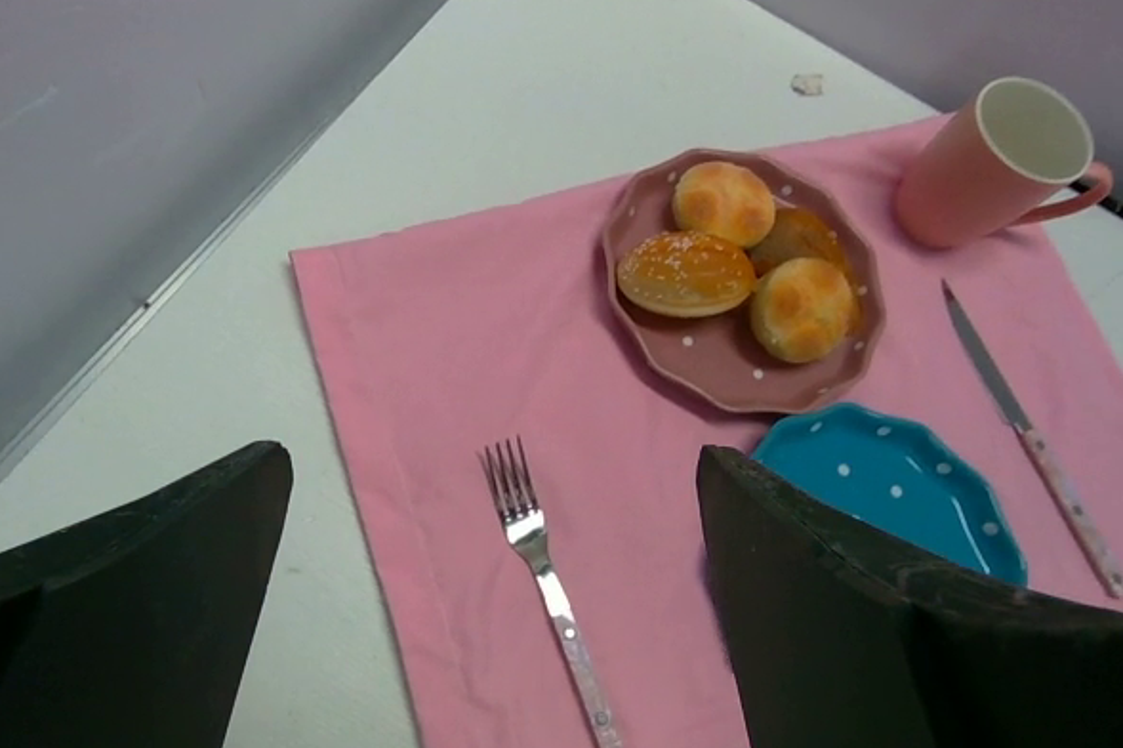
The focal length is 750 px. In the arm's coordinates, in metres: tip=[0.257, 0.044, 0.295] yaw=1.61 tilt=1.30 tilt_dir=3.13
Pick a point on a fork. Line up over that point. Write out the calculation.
Fork: at (508, 477)
Spot straight below the gripper: (402, 607)
Gap right in the picture ≈ 0.056 m
Gap up in the picture ≈ 0.074 m
Picture right, in the arm's axes = (cos(yaw), sin(yaw)) = (cos(1.61), sin(1.61)) = (-0.039, 0.999)
Picture up, in the arm's axes = (-sin(yaw), cos(yaw)) = (-0.999, -0.039)
Move = gap right × picture right + gap up × picture up = 0.056 × (-0.039, 0.999) + 0.074 × (-0.999, -0.039) = (-0.076, 0.053) m
Goal = tip + move = (0.257, 0.044) + (-0.076, 0.053) = (0.181, 0.097) m
Distance to move = √((-0.076)² + 0.053²) = 0.093 m
Lined up before the move (within 0.02 m)? 0.093 ≥ 0.02, so no
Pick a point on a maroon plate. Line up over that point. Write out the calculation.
Maroon plate: at (712, 357)
Spot straight below the gripper: (402, 607)
Gap right in the picture ≈ 0.185 m
Gap up in the picture ≈ 0.158 m
Picture right, in the arm's axes = (cos(yaw), sin(yaw)) = (cos(1.61), sin(1.61)) = (-0.039, 0.999)
Picture up, in the arm's axes = (-sin(yaw), cos(yaw)) = (-0.999, -0.039)
Move = gap right × picture right + gap up × picture up = 0.185 × (-0.039, 0.999) + 0.158 × (-0.999, -0.039) = (-0.165, 0.179) m
Goal = tip + move = (0.257, 0.044) + (-0.165, 0.179) = (0.092, 0.223) m
Distance to move = √((-0.165)² + 0.179²) = 0.243 m
Lined up before the move (within 0.02 m)? 0.243 ≥ 0.02, so no
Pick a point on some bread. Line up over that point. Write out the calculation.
Bread: at (681, 273)
Spot straight below the gripper: (402, 607)
Gap right in the picture ≈ 0.150 m
Gap up in the picture ≈ 0.191 m
Picture right, in the arm's axes = (cos(yaw), sin(yaw)) = (cos(1.61), sin(1.61)) = (-0.039, 0.999)
Picture up, in the arm's axes = (-sin(yaw), cos(yaw)) = (-0.999, -0.039)
Move = gap right × picture right + gap up × picture up = 0.150 × (-0.039, 0.999) + 0.191 × (-0.999, -0.039) = (-0.197, 0.142) m
Goal = tip + move = (0.257, 0.044) + (-0.197, 0.142) = (0.060, 0.186) m
Distance to move = √((-0.197)² + 0.142²) = 0.243 m
Lined up before the move (within 0.02 m)? 0.243 ≥ 0.02, so no
